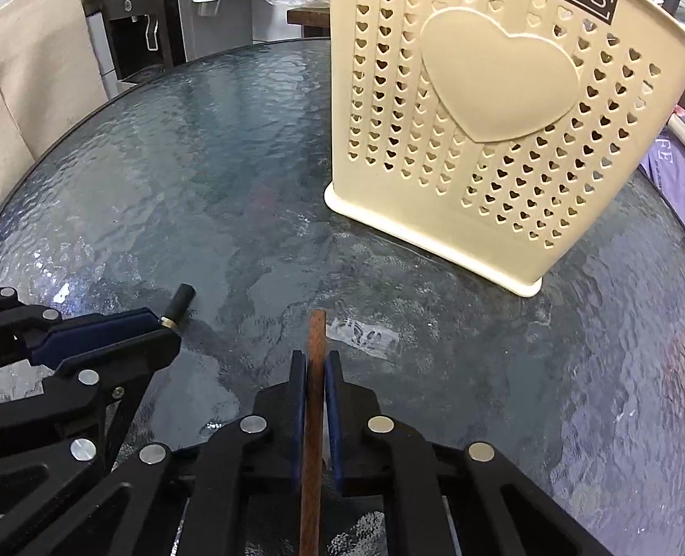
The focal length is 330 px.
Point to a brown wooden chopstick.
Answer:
(317, 333)

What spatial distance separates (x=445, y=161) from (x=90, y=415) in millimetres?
157

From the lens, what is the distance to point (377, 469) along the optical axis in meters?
0.069

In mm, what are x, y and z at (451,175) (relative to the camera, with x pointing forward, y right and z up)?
(133, 48, 44)

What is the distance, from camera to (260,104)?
25.5cm

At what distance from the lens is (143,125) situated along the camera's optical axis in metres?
0.235

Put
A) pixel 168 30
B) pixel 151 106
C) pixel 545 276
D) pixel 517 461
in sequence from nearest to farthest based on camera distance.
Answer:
pixel 517 461 < pixel 545 276 < pixel 151 106 < pixel 168 30

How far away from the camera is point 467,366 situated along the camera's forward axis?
0.138 metres

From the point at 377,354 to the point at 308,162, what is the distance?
5.29 inches

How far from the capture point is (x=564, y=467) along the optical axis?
11.0 centimetres

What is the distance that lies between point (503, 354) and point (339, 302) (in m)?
0.084

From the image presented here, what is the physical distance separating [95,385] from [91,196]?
0.589ft

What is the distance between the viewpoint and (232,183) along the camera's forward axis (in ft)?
0.628

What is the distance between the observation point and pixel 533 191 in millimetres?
118

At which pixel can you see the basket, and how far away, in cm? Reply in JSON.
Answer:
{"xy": [472, 119], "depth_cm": 10.6}

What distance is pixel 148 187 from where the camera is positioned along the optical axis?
0.187 m

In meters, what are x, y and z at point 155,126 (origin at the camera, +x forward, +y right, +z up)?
(0.233, -0.162, 0.136)

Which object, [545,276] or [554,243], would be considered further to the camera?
[545,276]
